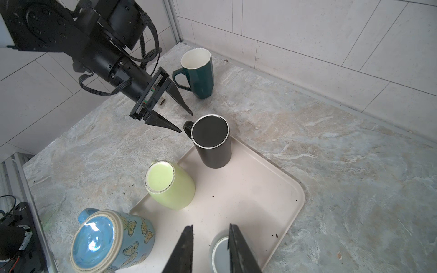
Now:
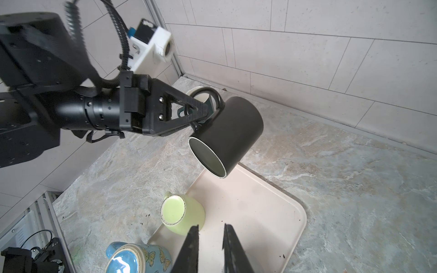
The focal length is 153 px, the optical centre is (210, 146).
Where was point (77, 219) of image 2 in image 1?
[51, 185]
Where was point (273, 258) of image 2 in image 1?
[265, 237]
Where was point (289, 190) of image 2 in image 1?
[288, 169]
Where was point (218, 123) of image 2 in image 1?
moved
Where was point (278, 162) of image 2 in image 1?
[279, 140]
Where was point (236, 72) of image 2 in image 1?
[241, 41]
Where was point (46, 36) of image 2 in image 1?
moved
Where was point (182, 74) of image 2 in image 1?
[181, 41]
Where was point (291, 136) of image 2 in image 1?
[294, 115]
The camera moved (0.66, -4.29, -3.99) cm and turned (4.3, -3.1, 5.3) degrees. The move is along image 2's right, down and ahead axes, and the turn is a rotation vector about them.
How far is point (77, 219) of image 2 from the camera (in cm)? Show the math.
In image 1: (51, 185)
Lens distortion: small, but non-square pixels can throw off triangulation
Estimated depth ≈ 48.8 cm
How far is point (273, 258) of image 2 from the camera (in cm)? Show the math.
In image 1: (265, 237)
Lens distortion: small, but non-square pixels can throw off triangulation
Estimated depth ≈ 31.6 cm
